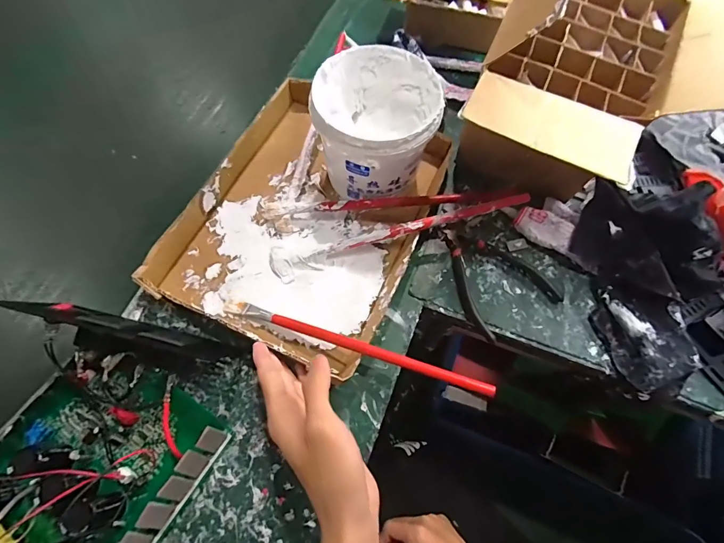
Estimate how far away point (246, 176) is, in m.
0.382
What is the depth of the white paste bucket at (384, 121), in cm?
39.1
